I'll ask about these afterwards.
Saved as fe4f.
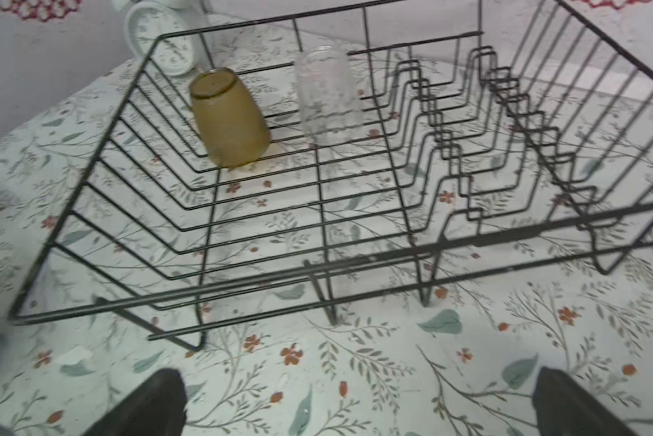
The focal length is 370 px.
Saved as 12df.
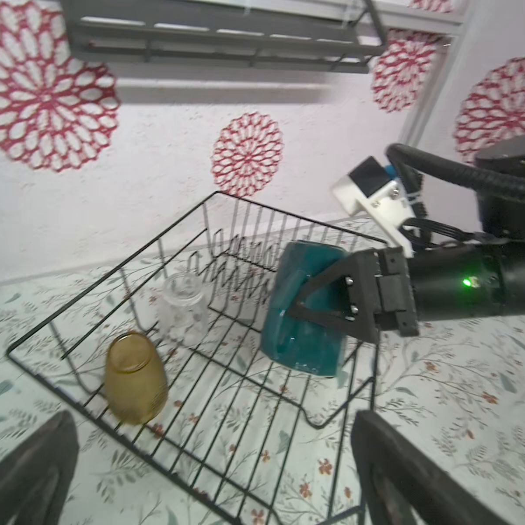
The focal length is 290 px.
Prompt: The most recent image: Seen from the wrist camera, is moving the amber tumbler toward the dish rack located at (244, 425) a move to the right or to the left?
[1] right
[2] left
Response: 1

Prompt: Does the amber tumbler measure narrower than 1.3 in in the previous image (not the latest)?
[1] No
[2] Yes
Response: 1

